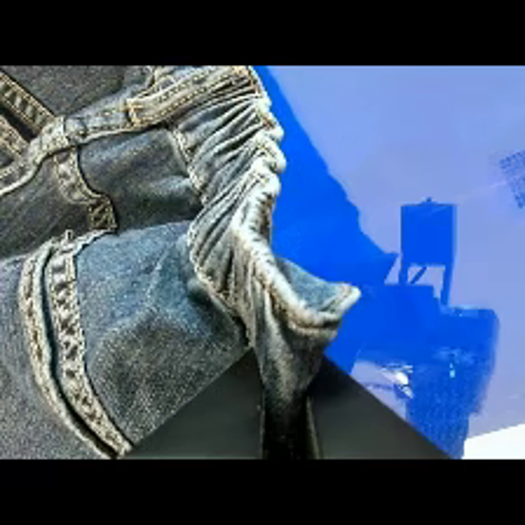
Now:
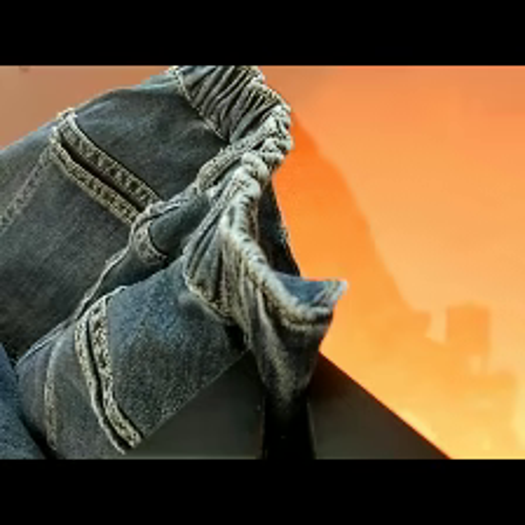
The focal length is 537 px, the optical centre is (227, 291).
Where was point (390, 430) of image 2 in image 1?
on the gripper
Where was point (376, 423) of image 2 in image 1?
on the gripper
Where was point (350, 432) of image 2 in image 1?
on the gripper
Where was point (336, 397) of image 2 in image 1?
on the gripper
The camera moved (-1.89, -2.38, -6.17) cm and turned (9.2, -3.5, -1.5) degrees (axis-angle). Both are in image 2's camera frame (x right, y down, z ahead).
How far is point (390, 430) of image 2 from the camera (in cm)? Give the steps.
Same point in image 1: it moves with the camera, so can't triangulate
Depth by eye ≈ 10.8 cm
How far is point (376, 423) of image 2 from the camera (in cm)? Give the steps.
Same point in image 1: it moves with the camera, so can't triangulate
Depth by eye ≈ 11.0 cm
